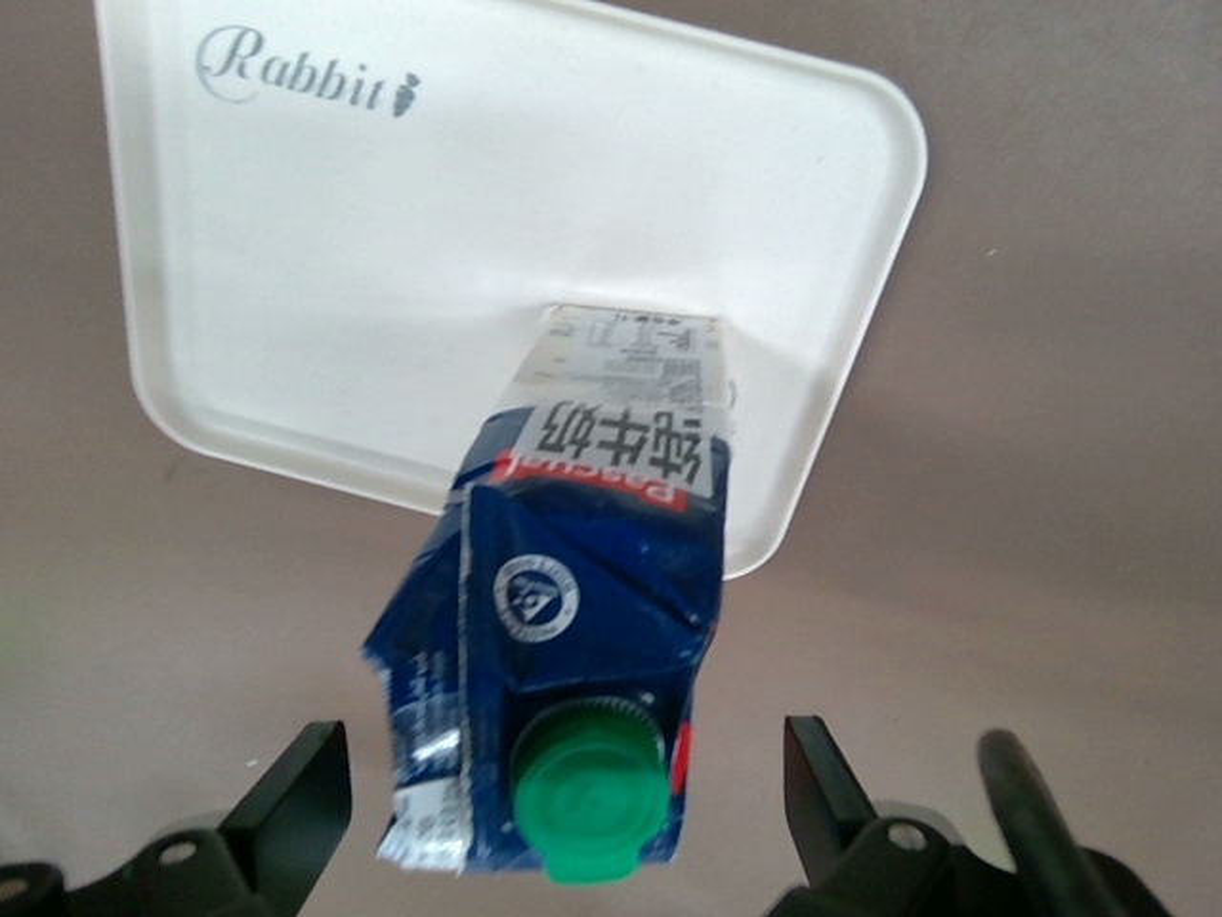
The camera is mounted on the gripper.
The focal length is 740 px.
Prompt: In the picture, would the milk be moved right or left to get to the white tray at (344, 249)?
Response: Left

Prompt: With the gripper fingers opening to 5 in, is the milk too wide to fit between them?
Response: No

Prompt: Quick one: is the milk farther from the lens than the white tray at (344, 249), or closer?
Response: Closer

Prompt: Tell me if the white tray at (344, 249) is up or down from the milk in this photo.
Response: Up

